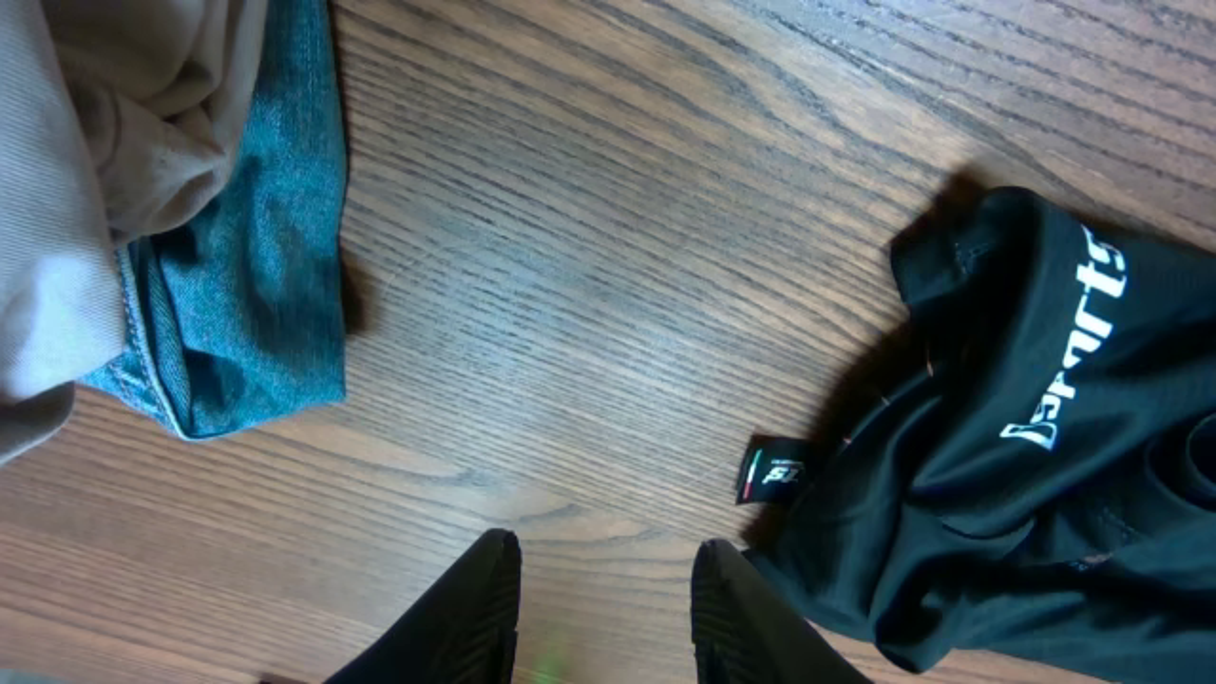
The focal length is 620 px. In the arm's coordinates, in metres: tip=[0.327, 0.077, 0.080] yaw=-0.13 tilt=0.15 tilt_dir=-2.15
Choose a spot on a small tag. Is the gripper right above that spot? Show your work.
Small tag: pixel (774, 475)
Going straight down, the gripper lands at: (629, 286)
Gap right in the image ≈ 0.050 m
Gap up in the image ≈ -0.069 m
Image right, in the arm's axes = (cos(yaw), sin(yaw)) = (cos(-0.13), sin(-0.13)) = (0.992, -0.130)
Image up, in the arm's axes = (-sin(yaw), cos(yaw)) = (0.130, 0.992)
Move = gap right × image right + gap up × image up = 0.050 × (0.992, -0.130) + (-0.069) × (0.130, 0.992) = (0.041, -0.075) m
Target = tip + move = (0.327, 0.077) + (0.041, -0.075) = (0.368, 0.002) m
Length of the move = √(0.041² + (-0.075)²) = 0.085 m
Lined up (within 0.02 m)? 0.085 ≥ 0.02, so no
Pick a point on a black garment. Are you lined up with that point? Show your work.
Black garment: pixel (1002, 523)
Going straight down, the gripper lands at: (629, 286)
Gap right in the image ≈ 0.102 m
Gap up in the image ≈ -0.048 m
Image right, in the arm's axes = (cos(yaw), sin(yaw)) = (cos(-0.13), sin(-0.13)) = (0.992, -0.130)
Image up, in the arm's axes = (-sin(yaw), cos(yaw)) = (0.130, 0.992)
Move = gap right × image right + gap up × image up = 0.102 × (0.992, -0.130) + (-0.048) × (0.130, 0.992) = (0.095, -0.061) m
Target = tip + move = (0.327, 0.077) + (0.095, -0.061) = (0.422, 0.016) m
Length of the move = √(0.095² + (-0.061)²) = 0.113 m
Lined up (within 0.02 m)? 0.113 ≥ 0.02, so no
